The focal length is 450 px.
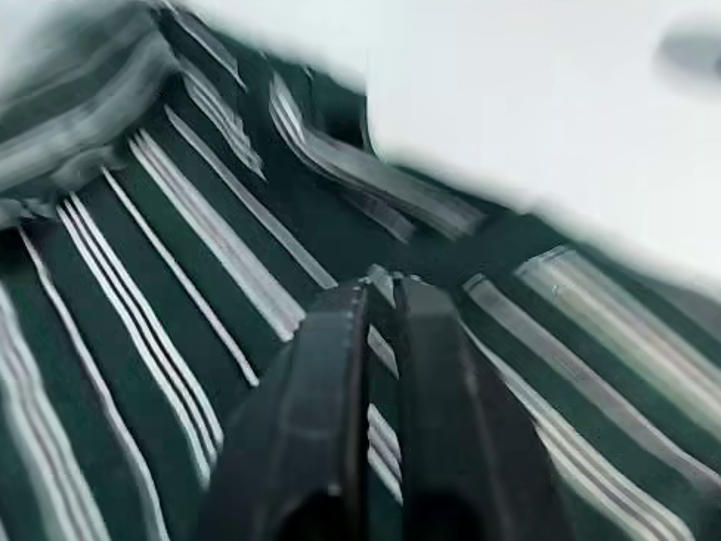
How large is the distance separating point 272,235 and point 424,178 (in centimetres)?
7.0

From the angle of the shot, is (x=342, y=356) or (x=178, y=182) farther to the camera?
(x=178, y=182)

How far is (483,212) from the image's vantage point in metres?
0.182

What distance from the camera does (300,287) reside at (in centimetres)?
17.9

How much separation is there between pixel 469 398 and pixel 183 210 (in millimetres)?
174

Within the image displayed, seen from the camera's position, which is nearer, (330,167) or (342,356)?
(342,356)

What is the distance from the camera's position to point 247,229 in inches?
7.59

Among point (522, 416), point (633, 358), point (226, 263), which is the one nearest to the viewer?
point (522, 416)

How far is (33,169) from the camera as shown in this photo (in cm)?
22.0

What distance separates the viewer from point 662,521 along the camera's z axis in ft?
0.410

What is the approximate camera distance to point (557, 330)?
154 mm

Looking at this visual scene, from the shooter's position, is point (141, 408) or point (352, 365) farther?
point (141, 408)

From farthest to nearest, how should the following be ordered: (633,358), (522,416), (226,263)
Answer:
(226,263) > (633,358) > (522,416)

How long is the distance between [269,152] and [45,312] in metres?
0.114

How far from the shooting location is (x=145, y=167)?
8.48 inches

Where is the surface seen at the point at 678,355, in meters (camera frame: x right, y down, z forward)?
(0.104, 0.028, 0.146)

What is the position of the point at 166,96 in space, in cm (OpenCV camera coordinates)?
(-10.1, -9.1, 23.8)

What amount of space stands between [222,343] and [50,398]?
0.064m

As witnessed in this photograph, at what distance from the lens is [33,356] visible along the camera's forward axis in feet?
0.563

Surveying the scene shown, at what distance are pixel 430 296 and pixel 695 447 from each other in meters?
0.113

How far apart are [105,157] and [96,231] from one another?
0.144ft

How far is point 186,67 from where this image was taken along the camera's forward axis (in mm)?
248

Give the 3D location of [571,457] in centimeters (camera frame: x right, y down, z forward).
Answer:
(6.4, 5.7, 13.5)
